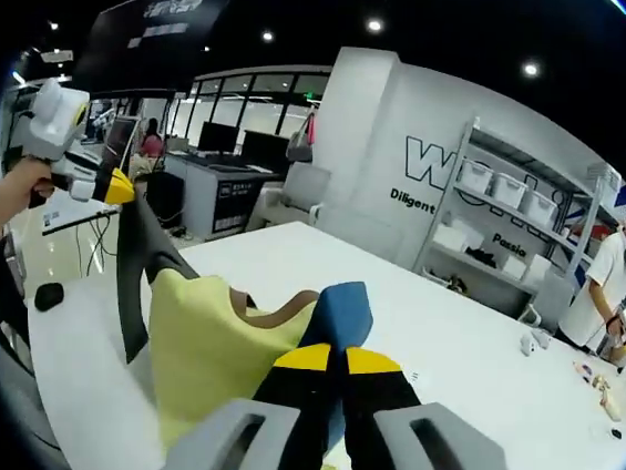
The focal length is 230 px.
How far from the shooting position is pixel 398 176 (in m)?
2.428

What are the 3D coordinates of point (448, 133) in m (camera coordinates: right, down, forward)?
(1.449, -1.127, 2.073)

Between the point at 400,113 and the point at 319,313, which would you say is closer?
the point at 319,313

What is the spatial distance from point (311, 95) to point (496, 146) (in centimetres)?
274.4

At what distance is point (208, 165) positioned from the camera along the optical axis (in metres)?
2.057

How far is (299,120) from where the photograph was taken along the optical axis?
3.373 metres

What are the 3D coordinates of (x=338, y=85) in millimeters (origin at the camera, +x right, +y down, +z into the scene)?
(258, -1735, 2312)

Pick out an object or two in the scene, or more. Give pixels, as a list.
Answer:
- yellow panel [204, 350]

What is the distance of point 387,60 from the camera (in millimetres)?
1998

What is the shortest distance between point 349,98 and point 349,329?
271.0cm

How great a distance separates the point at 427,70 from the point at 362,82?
0.828 m

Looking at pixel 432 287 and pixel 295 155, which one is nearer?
pixel 432 287

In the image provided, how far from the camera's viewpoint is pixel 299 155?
8.144 ft

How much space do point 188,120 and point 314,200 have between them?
455.2 centimetres

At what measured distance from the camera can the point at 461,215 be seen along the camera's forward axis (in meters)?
2.141

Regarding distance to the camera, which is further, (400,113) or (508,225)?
(400,113)

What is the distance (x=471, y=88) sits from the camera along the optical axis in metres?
1.813

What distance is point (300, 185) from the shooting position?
7.830 feet
